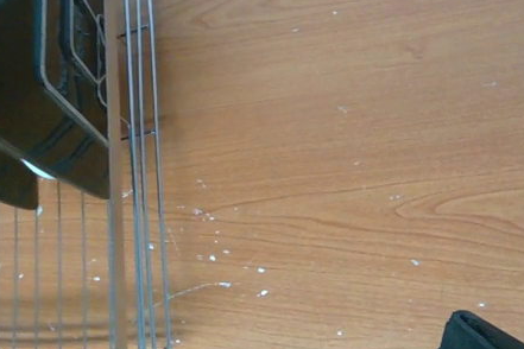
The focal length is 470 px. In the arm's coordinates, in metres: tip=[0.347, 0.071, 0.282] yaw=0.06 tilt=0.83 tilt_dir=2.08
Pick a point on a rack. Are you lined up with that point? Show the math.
Rack: pixel (77, 341)
Going straight down, the gripper lands at: (387, 291)
Gap right in the image ~ -0.286 m
Gap up in the image ~ -0.049 m
Image right, in the arm's axes = (cos(yaw), sin(yaw)) = (cos(0.06), sin(0.06)) = (0.998, 0.060)
Image up, in the arm's axes = (-sin(yaw), cos(yaw)) = (-0.060, 0.998)
Move = gap right * image right + gap up * image up = -0.286 * (0.998, 0.060) + (-0.049) * (-0.060, 0.998) = (-0.282, -0.066) m
Goal = tip + move = (0.347, 0.071) + (-0.282, -0.066) = (0.065, 0.005) m
Distance to move = sqrt((-0.282)**2 + (-0.066)**2) = 0.290 m
Lined up (within 0.02 m)? 0.290 >= 0.02, so no
